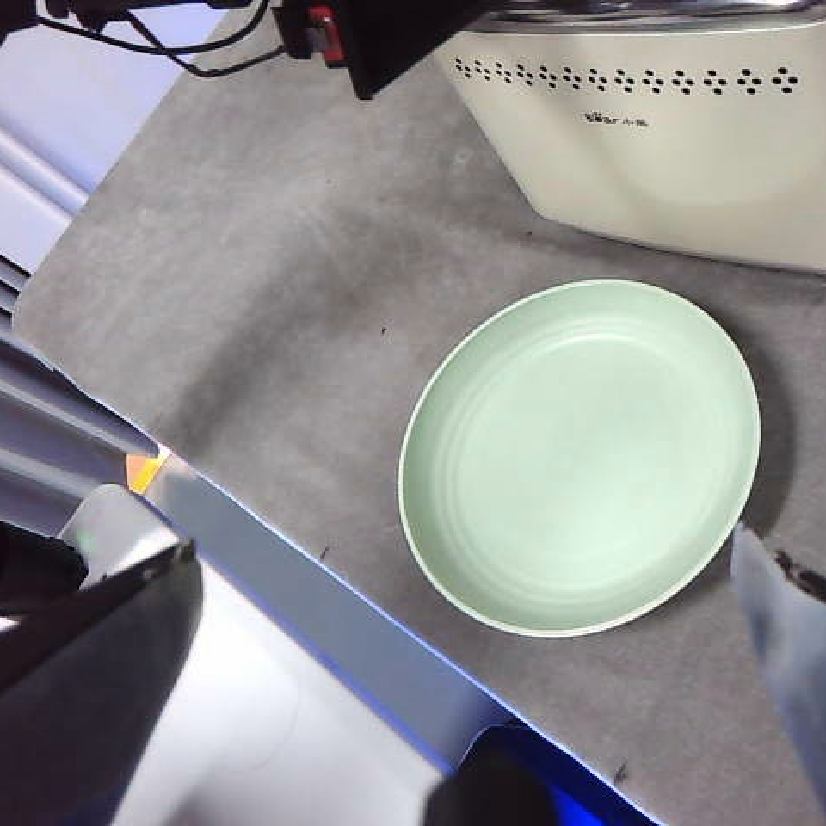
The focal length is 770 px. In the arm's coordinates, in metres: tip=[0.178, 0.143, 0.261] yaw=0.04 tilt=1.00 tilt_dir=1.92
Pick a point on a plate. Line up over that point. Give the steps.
Plate: at (580, 451)
Spot straight below the gripper: (725, 763)
Offset right in the image ≈ -0.048 m
Offset up in the image ≈ 0.153 m
Image right, in the arm's axes = (cos(yaw), sin(yaw)) = (cos(0.04), sin(0.04)) = (0.999, 0.040)
Image up, in the arm's axes = (-sin(yaw), cos(yaw)) = (-0.040, 0.999)
Move = offset right × image right + offset up × image up = -0.048 × (0.999, 0.040) + 0.153 × (-0.040, 0.999) = (-0.054, 0.151) m
Goal = tip + move = (0.178, 0.143) + (-0.054, 0.151) = (0.124, 0.294) m
Distance to move = √((-0.054)² + 0.151²) = 0.160 m
Lined up already (within 0.02 m)? 0.160 ≥ 0.02, so no
